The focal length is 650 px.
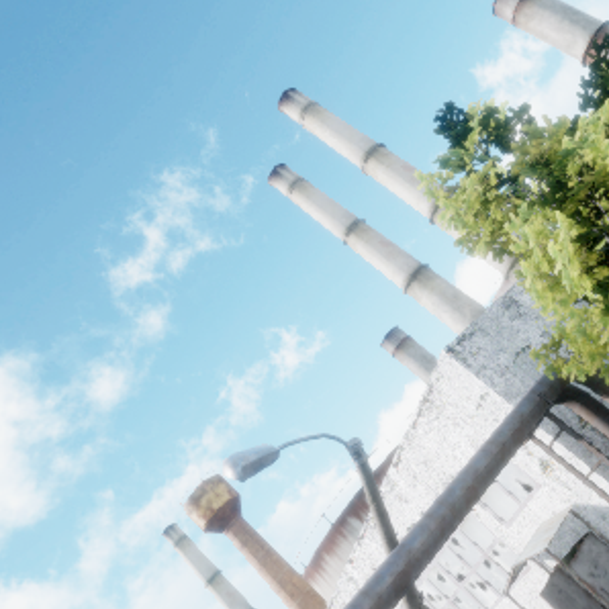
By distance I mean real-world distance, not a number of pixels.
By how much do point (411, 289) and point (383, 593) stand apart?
118 feet

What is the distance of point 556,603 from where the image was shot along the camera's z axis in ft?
59.2

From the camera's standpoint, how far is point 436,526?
12.3 m

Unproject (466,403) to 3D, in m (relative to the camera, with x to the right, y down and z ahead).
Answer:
(4.75, 2.68, 18.27)

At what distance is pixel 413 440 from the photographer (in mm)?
20988

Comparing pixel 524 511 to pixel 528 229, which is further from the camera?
pixel 524 511

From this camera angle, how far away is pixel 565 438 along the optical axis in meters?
16.5

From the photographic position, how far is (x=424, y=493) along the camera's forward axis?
22.0 metres

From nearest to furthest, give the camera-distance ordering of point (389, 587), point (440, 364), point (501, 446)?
point (389, 587) → point (501, 446) → point (440, 364)

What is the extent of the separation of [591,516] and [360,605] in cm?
856

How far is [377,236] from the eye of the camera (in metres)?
48.0

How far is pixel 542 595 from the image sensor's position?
18.1 m

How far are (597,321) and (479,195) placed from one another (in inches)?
144

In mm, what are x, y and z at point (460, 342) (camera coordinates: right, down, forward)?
(4588, 982, 18201)

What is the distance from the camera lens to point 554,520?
17446 millimetres

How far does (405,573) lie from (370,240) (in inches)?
1474

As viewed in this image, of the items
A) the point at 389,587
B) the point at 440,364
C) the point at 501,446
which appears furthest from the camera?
the point at 440,364

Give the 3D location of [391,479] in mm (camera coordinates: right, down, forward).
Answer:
(3269, 5843, 23065)

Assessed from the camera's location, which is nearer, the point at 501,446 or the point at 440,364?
the point at 501,446

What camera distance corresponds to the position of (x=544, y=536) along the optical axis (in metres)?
17.1

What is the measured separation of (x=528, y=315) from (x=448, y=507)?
28.0ft

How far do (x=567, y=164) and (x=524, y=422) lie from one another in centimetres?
566
